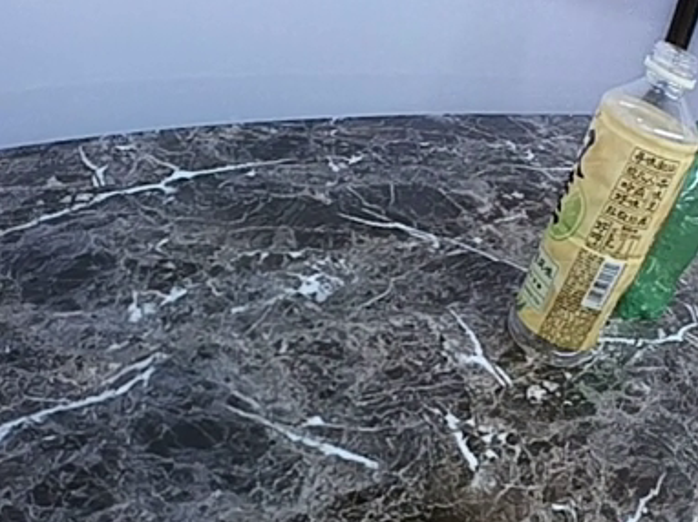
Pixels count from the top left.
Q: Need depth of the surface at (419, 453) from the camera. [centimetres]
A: Looks like 32 centimetres.
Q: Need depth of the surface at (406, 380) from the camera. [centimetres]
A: Looks like 36 centimetres.
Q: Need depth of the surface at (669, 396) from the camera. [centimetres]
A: Looks like 40 centimetres.
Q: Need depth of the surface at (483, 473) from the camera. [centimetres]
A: Looks like 32 centimetres.
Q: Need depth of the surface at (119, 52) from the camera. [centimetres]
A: Looks like 52 centimetres.
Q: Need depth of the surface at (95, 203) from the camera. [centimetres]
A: Looks like 44 centimetres.
